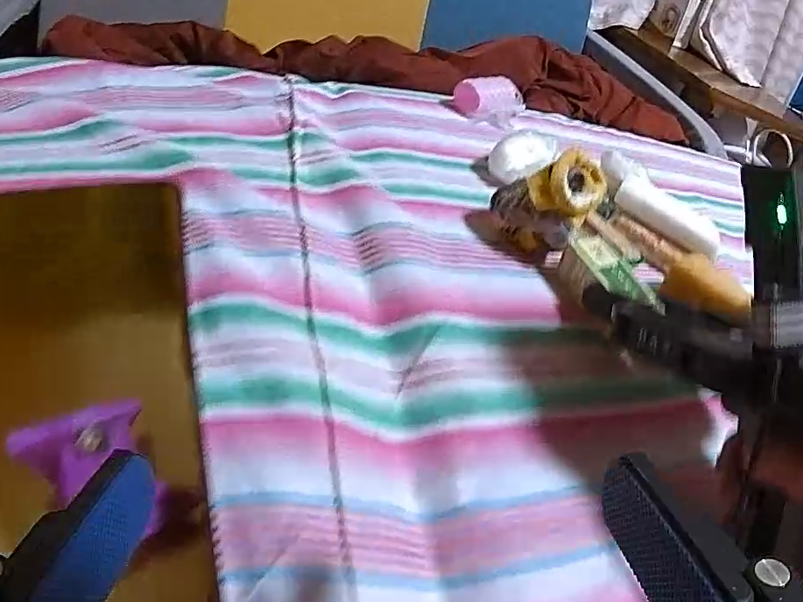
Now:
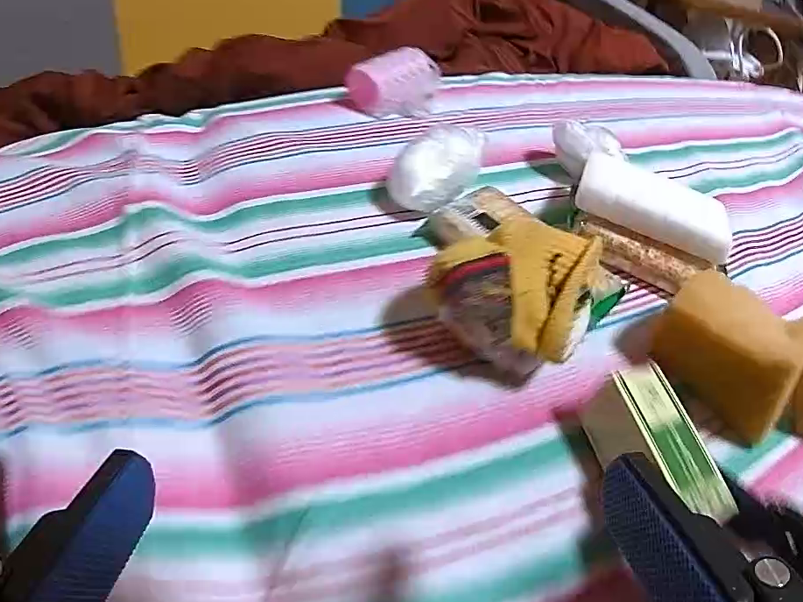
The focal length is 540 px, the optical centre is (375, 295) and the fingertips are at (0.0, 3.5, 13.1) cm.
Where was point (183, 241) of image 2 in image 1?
[343, 158]
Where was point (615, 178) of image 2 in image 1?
[643, 190]
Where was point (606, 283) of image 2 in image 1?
[630, 251]
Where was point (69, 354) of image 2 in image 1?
[254, 207]
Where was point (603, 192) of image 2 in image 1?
[634, 195]
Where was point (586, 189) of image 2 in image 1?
[622, 193]
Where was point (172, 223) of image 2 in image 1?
[332, 146]
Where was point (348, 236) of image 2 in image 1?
[457, 186]
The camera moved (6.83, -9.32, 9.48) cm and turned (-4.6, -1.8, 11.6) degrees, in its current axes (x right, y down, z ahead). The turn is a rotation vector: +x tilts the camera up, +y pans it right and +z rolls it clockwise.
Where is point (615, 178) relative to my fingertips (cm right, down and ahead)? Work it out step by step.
Match in image 1: (643, 190)
Lens distortion: too large to triangulate
Depth ~ 28.5 cm
Right of the camera ~ 13.9 cm
Down from the camera ~ -6.8 cm
From the fingertips = (right, down, depth) - fingertips = (13.9, -6.8, 28.5) - (0.0, 3.5, 13.1) = (13.9, -10.3, 15.4) cm
Between the fingers? no
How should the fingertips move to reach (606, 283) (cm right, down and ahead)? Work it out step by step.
Match in image 1: (630, 251)
Lens distortion: too large to triangulate
Depth ~ 25.7 cm
Right of the camera ~ 11.8 cm
Down from the camera ~ -0.6 cm
From the fingertips = (right, down, depth) - fingertips = (11.8, -0.6, 25.7) - (0.0, 3.5, 13.1) = (11.8, -4.1, 12.6) cm
Between the fingers? no
